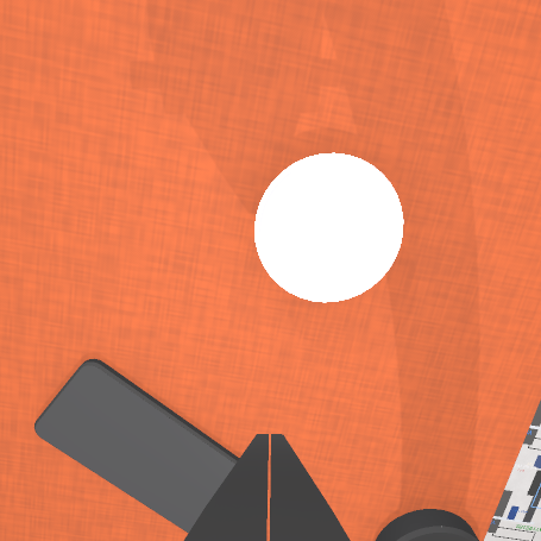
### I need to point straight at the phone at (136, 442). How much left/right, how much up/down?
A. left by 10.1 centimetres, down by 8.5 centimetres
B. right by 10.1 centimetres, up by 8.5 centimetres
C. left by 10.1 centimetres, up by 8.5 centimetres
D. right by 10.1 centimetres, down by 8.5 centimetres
A

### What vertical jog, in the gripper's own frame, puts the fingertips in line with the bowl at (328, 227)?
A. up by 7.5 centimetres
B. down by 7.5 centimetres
A

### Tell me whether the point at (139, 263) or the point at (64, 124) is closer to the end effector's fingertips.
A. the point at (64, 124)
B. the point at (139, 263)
B

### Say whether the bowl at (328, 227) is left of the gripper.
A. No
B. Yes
A

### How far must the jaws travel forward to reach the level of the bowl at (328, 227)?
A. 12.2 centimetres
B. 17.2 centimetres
A

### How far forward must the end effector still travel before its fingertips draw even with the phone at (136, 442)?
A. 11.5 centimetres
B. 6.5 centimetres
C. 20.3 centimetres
A

